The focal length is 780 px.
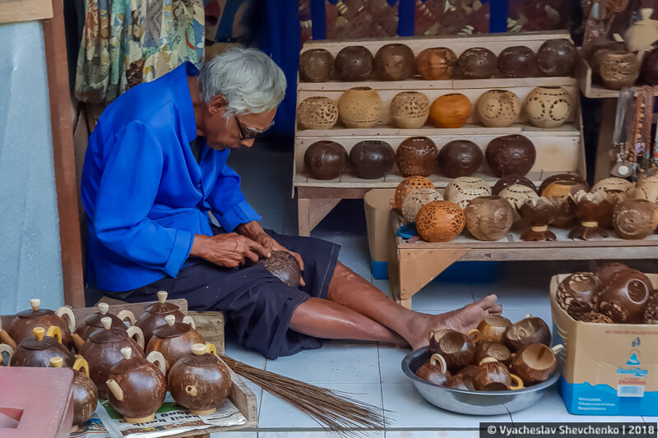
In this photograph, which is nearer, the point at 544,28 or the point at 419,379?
the point at 419,379

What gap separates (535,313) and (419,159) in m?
1.22

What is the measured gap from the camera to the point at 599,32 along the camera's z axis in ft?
16.4

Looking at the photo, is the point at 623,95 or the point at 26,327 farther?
the point at 623,95

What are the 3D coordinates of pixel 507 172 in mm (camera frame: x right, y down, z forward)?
(1041, -274, 4539)

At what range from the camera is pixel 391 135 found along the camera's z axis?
486 centimetres

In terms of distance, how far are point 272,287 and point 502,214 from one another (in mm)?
1159

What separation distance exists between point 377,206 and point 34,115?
2009mm

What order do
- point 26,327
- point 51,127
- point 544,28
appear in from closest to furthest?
point 26,327 < point 51,127 < point 544,28

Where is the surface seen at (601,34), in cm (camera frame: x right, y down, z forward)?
(176, -119, 501)

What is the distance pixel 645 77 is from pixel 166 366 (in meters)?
3.46

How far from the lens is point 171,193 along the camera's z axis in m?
3.29

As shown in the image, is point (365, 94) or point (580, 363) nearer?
point (580, 363)

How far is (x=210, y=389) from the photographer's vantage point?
2320mm

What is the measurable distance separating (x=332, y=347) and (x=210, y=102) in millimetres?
1222

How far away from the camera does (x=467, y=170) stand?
4594 mm

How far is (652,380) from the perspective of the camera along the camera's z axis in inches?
111

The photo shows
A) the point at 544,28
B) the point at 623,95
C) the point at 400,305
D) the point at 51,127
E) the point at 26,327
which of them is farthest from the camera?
the point at 544,28

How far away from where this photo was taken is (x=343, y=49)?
5.03 m

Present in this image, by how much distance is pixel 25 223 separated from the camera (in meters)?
2.84

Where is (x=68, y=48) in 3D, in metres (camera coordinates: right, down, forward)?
(-1.31, -0.85, 3.89)

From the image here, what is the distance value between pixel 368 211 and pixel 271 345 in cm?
125

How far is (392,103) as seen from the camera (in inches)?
191
